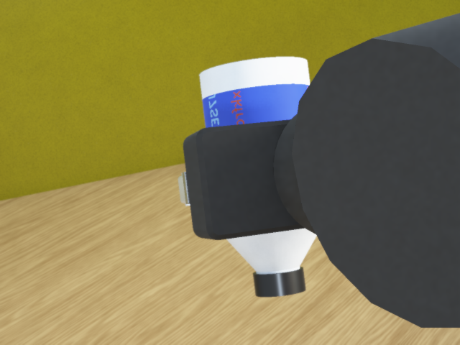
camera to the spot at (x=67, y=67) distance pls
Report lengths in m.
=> 2.70 m
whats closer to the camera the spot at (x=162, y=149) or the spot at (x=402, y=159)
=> The spot at (x=402, y=159)
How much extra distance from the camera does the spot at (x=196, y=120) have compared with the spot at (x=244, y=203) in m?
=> 2.63 m
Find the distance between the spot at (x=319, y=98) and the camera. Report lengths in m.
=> 0.21 m
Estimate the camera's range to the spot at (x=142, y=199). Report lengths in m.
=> 2.68 m
